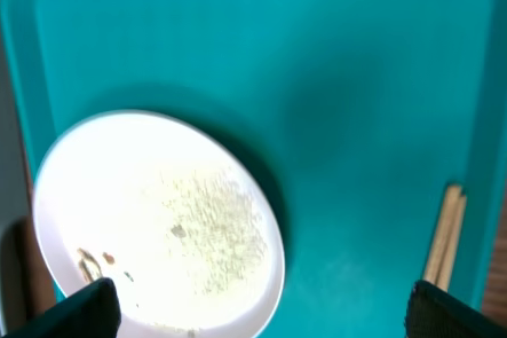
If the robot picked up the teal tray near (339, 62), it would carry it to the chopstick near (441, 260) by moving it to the right in the frame.
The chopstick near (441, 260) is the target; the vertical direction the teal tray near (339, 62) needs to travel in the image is down.
